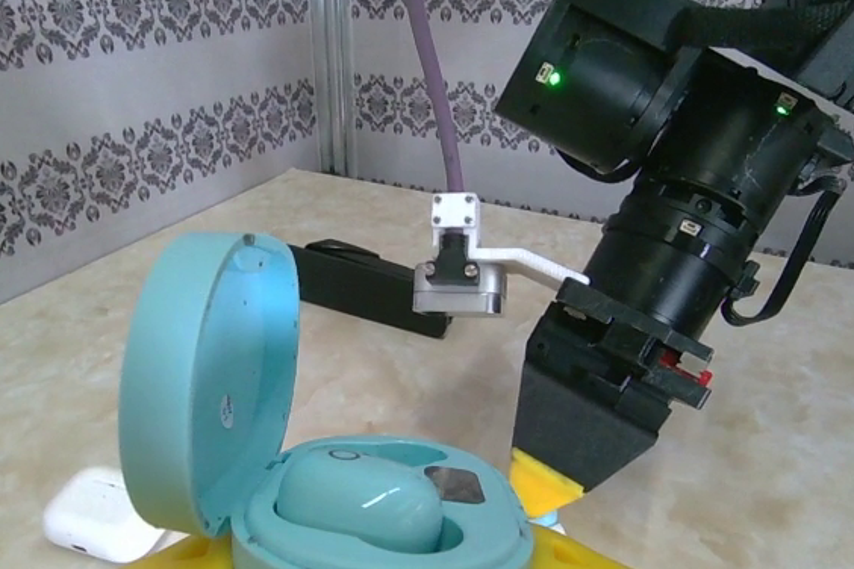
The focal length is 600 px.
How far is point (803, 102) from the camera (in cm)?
22.7
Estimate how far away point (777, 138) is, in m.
0.229
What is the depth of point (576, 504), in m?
0.301
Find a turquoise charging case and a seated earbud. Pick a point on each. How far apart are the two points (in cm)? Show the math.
Turquoise charging case: at (382, 550), depth ≈ 6.6 cm
Seated earbud: at (373, 500), depth ≈ 7.1 cm
Difference across the image ≈ 0.5 cm
Depth difference = 7.1 - 6.6 = 0.5 cm
Distance = √(difference across the image² + depth difference²) = √(0.5² + 0.5²) = 0.7 cm
